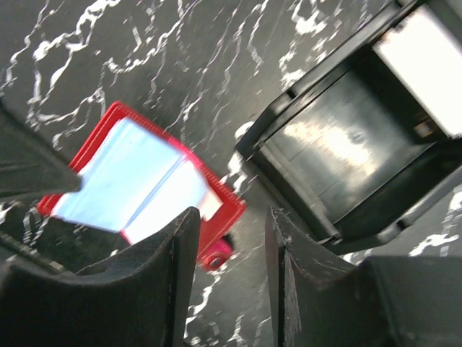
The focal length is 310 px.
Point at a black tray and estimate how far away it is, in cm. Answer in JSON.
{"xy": [353, 171], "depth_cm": 28.2}
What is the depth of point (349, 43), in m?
0.20
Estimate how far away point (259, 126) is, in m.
0.22
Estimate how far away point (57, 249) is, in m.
0.31
